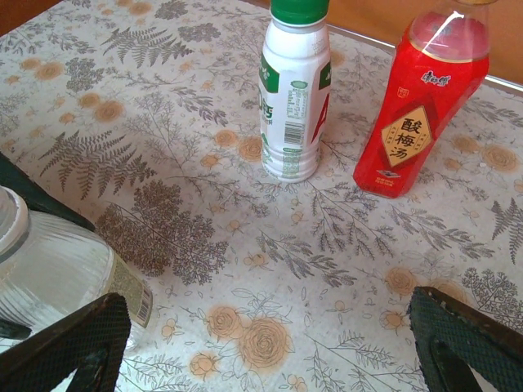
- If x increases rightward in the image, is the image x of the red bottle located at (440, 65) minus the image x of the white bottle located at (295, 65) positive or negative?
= positive
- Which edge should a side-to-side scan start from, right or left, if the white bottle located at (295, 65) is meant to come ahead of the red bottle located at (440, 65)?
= left
